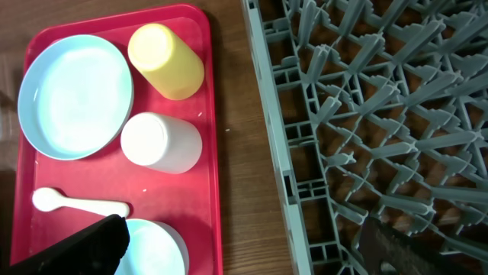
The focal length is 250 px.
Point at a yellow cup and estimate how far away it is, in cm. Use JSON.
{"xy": [163, 58], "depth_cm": 26.5}
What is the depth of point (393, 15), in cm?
28.3
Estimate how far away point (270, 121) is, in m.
0.229
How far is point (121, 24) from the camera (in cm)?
37.7
